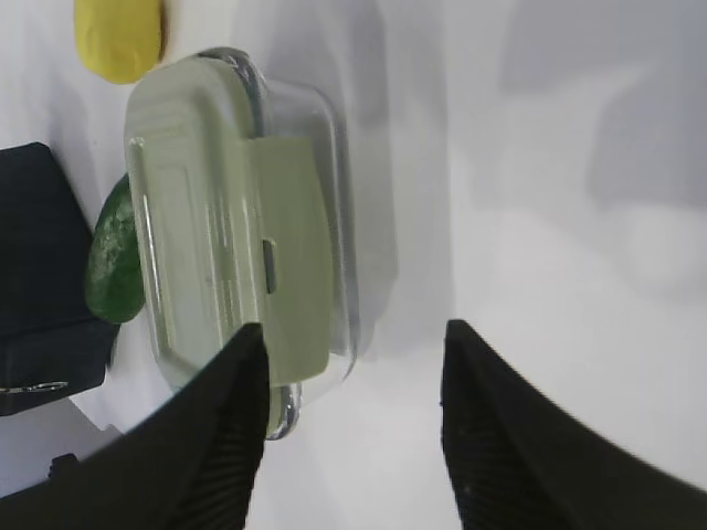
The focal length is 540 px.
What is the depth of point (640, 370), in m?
0.143
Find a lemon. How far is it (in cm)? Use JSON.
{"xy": [119, 38], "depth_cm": 29.8}
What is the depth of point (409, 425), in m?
0.218
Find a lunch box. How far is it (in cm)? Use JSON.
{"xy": [222, 221], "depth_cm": 17.9}
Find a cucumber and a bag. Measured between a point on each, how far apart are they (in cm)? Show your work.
Cucumber: at (114, 260), depth ≈ 34.9 cm
Bag: at (39, 266), depth ≈ 44.3 cm
Offset in the image plane ≈ 10.2 cm
Depth offset = 44.3 - 34.9 = 9.4 cm
Total distance = sqrt(offset in the image plane^2 + depth offset^2) = sqrt(10.2^2 + 9.4^2) = 13.9 cm
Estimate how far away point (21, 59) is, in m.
0.600
